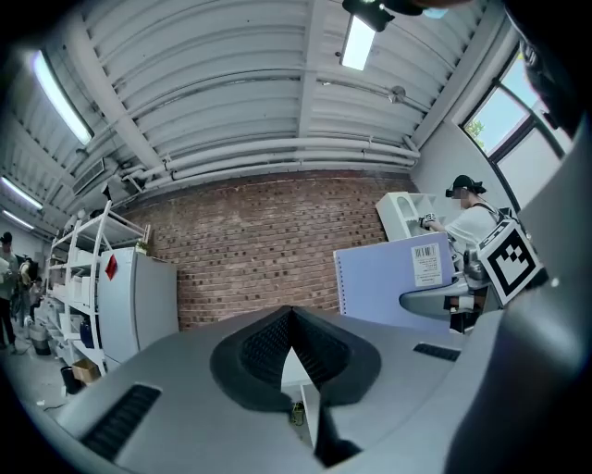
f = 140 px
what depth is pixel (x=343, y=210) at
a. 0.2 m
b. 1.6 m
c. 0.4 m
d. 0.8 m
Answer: b
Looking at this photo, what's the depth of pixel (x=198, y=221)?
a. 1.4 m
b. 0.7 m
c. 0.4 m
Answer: a
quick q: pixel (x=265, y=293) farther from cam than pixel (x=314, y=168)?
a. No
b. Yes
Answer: a
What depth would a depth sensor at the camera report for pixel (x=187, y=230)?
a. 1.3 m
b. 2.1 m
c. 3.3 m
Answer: a
